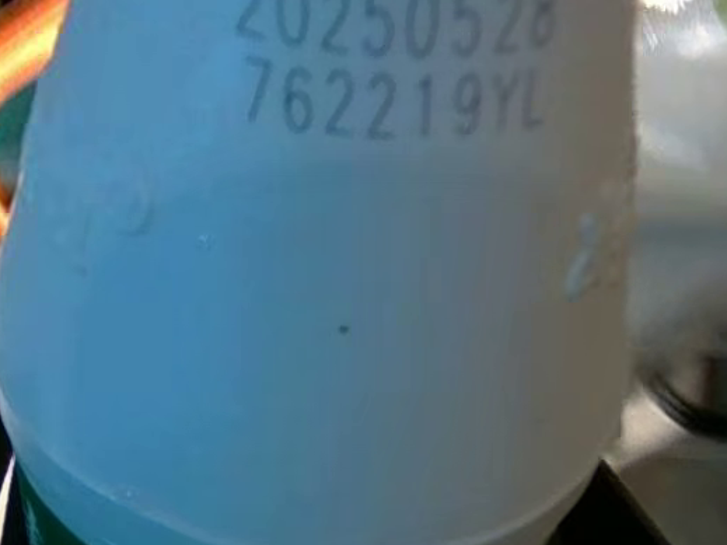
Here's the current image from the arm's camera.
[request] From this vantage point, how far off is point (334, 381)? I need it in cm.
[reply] Around 6.2 centimeters.
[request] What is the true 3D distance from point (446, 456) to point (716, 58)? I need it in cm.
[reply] Just about 36.8 centimeters.
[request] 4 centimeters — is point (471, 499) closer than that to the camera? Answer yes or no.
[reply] no
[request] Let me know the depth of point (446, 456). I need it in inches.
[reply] Close to 2.6 inches.
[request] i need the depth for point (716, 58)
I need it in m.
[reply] Depth: 0.398 meters.
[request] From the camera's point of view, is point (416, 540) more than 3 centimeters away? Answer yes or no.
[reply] yes
